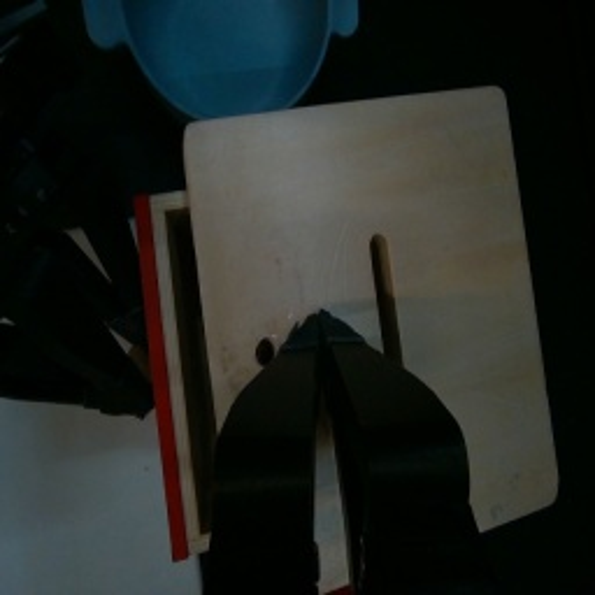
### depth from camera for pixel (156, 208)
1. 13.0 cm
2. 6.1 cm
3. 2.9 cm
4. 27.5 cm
1.

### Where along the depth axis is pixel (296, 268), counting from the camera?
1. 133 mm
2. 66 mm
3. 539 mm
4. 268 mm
1.

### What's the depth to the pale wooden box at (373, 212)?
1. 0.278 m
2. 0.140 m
2.

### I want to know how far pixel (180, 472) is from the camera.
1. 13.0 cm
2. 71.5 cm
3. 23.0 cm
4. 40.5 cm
1.

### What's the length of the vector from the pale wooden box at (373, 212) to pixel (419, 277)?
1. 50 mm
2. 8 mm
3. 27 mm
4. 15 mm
3.

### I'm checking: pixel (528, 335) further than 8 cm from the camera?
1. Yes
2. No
1.

